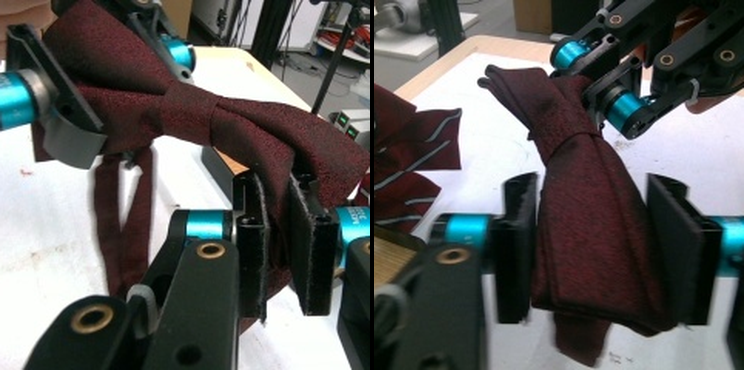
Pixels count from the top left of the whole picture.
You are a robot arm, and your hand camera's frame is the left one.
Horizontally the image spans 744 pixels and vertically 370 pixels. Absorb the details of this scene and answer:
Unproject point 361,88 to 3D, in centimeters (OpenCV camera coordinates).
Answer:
(125.5, -69.0, 222.2)

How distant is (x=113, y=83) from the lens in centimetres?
10.0

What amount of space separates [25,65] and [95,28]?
0.021 meters

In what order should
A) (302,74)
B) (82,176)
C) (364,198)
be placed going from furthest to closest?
(302,74) → (82,176) → (364,198)

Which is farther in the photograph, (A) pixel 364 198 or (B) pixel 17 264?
(A) pixel 364 198

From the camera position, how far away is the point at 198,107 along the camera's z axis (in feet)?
0.306

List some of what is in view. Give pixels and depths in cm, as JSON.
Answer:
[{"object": "thin strap", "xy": [115, 232], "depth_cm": 13.7}]

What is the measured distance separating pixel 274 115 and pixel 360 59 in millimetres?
2801

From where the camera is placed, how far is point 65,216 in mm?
293

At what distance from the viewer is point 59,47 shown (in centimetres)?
9.8

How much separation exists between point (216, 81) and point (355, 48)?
8.440 feet

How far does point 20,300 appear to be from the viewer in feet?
0.781

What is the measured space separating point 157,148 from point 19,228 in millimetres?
155

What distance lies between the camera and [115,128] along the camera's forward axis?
100 mm

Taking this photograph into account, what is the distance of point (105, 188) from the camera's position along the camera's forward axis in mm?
130

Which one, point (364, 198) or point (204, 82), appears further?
point (204, 82)

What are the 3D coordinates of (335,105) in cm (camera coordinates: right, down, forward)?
(95.5, -50.8, 201.4)

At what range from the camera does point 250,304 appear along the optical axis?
0.262ft
